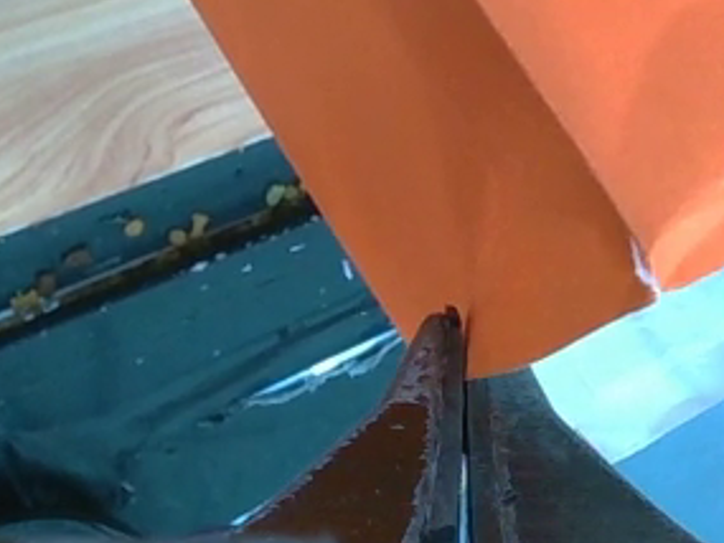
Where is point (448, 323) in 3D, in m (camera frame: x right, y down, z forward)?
(0.011, 0.006, 0.132)

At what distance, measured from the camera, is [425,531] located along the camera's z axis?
0.258 feet

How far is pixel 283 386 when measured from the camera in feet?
1.433

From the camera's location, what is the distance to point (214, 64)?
14.46 inches

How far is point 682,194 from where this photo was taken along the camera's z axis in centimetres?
9.2

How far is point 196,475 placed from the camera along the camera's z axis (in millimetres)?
438

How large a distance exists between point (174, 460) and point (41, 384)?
6.2 cm

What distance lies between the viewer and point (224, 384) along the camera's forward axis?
427 millimetres

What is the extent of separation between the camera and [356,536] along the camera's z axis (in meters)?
0.078

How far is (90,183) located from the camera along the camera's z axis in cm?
36.8

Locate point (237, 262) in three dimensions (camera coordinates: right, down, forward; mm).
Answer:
(-44, -4, 406)

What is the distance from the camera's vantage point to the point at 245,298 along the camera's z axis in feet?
1.363

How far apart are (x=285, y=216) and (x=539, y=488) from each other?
13.24 inches

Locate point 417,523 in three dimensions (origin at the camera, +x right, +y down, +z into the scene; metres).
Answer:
(0.004, 0.018, 0.080)
